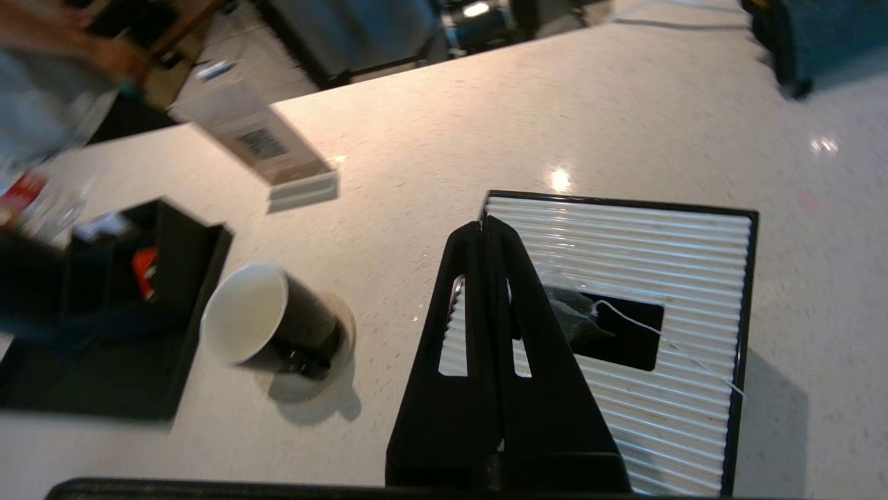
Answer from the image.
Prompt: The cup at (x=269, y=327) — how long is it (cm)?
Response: 12.0 centimetres.

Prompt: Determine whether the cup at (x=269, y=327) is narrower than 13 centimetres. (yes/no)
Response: Yes.

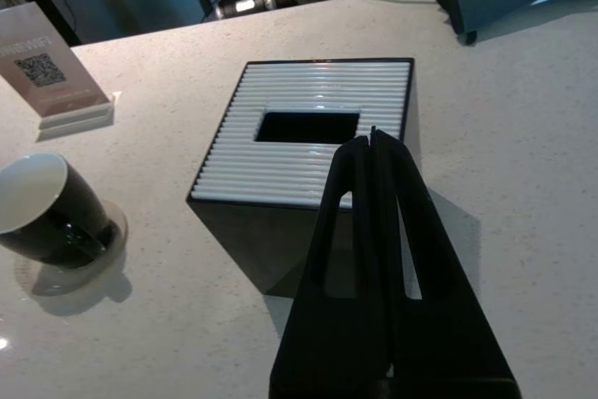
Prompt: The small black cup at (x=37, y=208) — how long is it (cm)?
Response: 11.7 centimetres.

